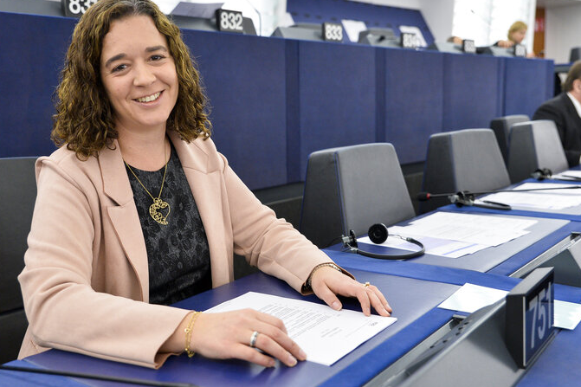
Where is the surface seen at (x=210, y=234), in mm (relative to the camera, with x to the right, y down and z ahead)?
(-174, 89, 1247)

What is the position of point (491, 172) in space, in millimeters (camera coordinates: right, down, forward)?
(884, -91, 2478)

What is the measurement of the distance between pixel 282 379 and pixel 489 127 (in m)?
4.20

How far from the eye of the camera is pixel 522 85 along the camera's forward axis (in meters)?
5.08

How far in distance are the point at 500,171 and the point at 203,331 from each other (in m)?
2.06

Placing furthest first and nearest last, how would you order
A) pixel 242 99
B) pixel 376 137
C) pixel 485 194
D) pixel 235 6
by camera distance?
pixel 235 6, pixel 376 137, pixel 242 99, pixel 485 194

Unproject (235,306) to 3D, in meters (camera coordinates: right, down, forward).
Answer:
(-0.10, 0.20, 1.01)

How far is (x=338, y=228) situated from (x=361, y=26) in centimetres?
706

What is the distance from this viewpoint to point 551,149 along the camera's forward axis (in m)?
3.02

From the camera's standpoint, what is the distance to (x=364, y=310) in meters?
0.95

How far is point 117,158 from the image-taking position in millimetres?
1145

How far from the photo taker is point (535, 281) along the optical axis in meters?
0.82

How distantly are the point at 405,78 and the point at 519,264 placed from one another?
274 cm

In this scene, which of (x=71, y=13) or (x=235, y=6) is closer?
(x=71, y=13)

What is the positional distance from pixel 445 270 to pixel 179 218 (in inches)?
22.7

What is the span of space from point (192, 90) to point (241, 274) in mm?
1173

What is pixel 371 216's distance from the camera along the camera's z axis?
5.93 ft

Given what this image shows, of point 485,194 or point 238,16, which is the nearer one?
point 485,194

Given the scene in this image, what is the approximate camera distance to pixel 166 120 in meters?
1.29

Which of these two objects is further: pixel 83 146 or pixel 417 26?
pixel 417 26

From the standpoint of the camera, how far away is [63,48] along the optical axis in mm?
2113

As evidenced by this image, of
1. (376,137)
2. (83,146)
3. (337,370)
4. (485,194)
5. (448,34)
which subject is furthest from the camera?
(448,34)

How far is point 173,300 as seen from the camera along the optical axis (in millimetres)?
1222
